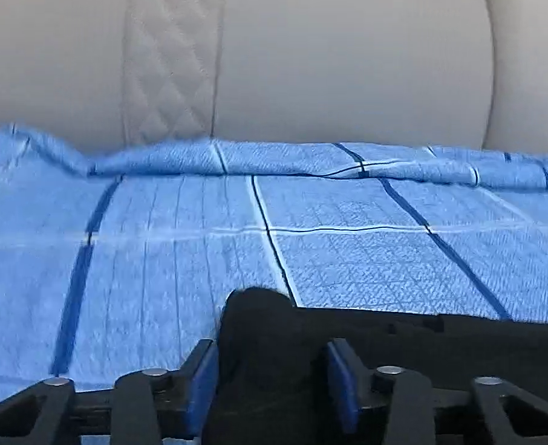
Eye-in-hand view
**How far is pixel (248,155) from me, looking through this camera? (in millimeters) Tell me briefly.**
The depth is 363 millimeters.

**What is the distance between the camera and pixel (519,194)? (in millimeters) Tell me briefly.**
345 millimeters, roughly.

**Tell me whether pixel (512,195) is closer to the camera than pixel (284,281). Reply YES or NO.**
NO

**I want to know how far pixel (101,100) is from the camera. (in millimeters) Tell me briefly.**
Depth: 396 millimeters.

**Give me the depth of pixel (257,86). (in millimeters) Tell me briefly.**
Estimated at 412 millimeters.

